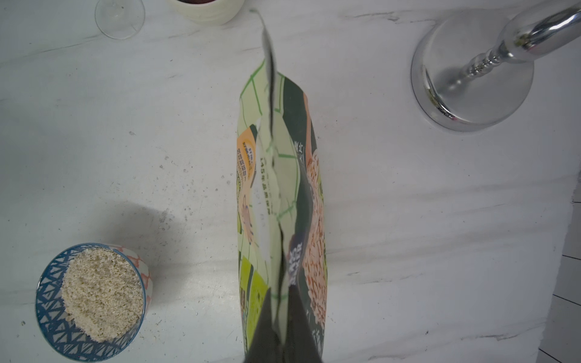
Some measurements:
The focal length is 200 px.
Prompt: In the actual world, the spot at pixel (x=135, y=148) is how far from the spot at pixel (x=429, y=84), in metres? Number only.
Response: 0.410

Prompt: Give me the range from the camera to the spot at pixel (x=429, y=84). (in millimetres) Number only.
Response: 277

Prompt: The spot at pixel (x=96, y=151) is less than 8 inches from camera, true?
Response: no

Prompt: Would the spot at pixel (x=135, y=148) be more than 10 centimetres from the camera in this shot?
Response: yes

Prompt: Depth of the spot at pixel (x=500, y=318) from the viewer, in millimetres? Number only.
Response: 278

